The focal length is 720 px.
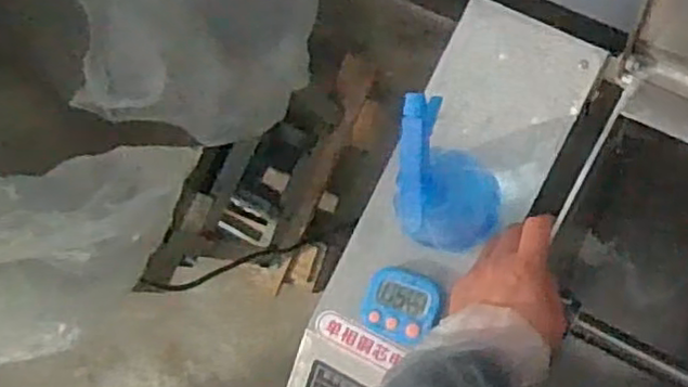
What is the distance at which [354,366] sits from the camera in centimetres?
68.5

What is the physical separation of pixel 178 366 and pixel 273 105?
38.32 inches

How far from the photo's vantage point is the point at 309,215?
1541 mm

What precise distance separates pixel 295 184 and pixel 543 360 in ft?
3.502

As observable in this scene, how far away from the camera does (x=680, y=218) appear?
3.130 ft

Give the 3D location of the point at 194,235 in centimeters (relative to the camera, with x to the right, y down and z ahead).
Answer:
(-24.5, 7.6, 128.7)

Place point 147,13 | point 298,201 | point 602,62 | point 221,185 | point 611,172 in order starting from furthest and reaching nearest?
point 298,201, point 221,185, point 611,172, point 147,13, point 602,62

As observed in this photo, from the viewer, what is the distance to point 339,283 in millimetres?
686

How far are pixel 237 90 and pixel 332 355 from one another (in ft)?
1.297

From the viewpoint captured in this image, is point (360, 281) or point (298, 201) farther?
point (298, 201)

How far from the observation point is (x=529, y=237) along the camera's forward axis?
0.558 metres

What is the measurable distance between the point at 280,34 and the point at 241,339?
0.963m

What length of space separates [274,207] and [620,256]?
0.788 meters

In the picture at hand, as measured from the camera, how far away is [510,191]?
63.6 cm

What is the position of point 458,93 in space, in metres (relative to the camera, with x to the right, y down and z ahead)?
(0.110, -0.093, 0.672)

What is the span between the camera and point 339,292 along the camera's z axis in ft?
2.240

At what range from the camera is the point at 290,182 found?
1.559 metres

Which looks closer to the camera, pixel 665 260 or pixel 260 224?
pixel 665 260

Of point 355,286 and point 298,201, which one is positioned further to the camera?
point 298,201

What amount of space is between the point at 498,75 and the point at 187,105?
0.434 m

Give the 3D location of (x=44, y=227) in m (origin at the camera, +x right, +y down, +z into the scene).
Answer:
(-0.307, 0.039, 0.827)

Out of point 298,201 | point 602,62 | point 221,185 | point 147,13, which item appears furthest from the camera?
point 298,201

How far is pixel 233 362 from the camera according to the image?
5.674 ft
